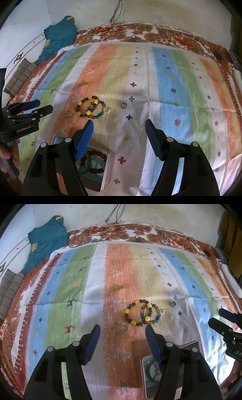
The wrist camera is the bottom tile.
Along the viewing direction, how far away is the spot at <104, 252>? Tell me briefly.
401 millimeters or so.

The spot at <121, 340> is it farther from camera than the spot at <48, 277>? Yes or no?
no

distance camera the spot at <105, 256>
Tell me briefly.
381 millimeters or so.

